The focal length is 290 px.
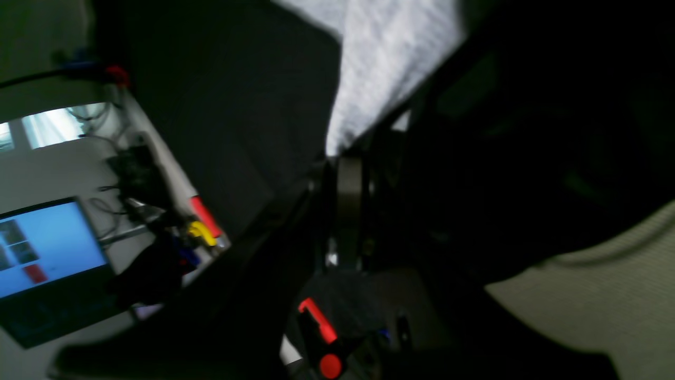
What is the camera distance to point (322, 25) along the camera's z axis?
0.591ft

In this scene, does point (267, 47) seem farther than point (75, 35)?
No

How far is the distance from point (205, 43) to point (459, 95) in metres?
0.26

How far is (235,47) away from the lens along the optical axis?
25.3 centimetres

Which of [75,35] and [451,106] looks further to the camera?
[75,35]

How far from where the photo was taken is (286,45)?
209 mm

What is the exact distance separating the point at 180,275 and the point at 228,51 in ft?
1.76

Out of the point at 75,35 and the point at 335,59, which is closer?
the point at 335,59

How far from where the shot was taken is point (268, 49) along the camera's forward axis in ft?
0.73

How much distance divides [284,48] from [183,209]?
45.7 centimetres

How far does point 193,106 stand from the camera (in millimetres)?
355

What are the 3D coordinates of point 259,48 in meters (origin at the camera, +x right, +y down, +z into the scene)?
(-0.067, -0.116, 0.230)

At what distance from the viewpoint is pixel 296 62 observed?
0.684 ft

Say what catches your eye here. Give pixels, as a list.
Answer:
- laptop (48, 248)
- fabric (390, 58)

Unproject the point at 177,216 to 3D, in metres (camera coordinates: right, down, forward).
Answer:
(-0.344, 0.049, 0.593)

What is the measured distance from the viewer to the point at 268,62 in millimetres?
229

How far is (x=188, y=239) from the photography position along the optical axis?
1.970 feet

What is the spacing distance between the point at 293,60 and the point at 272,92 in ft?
0.13
